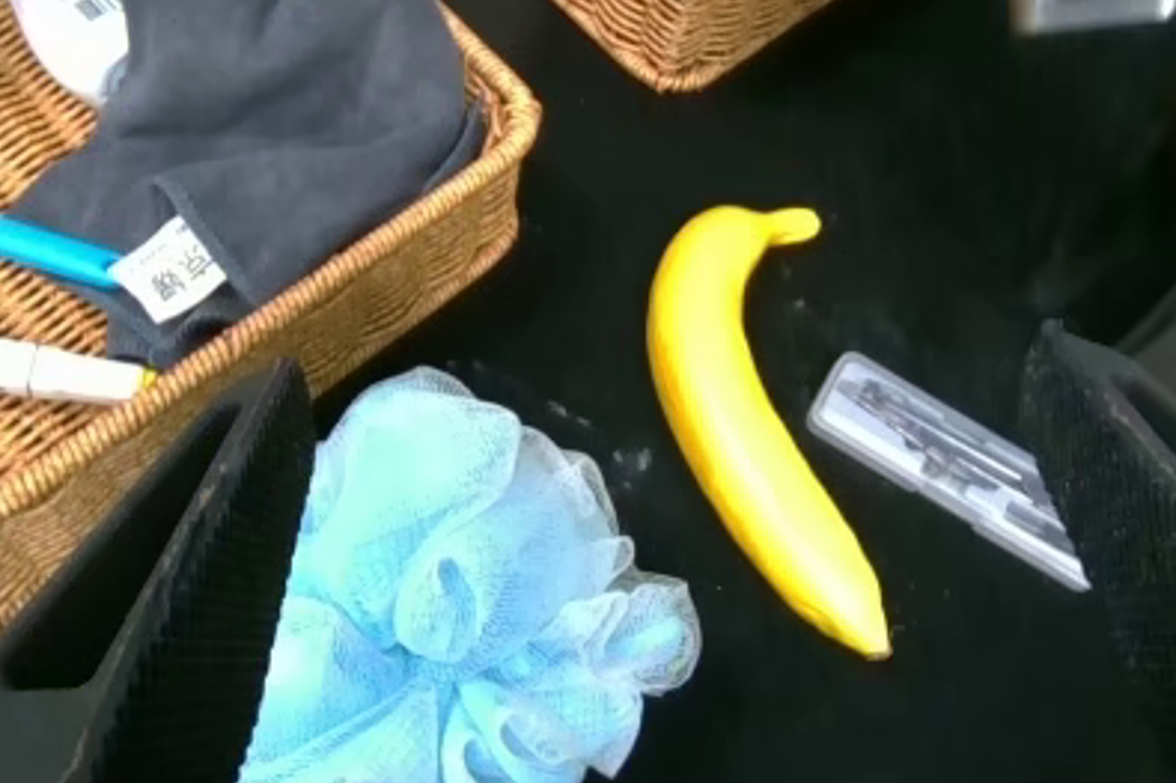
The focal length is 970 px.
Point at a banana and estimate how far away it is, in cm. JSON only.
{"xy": [775, 510], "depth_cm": 33.1}
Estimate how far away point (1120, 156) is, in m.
0.468
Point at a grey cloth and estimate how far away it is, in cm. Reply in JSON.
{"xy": [287, 123], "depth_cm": 33.7}
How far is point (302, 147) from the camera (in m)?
0.328
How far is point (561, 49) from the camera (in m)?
0.440
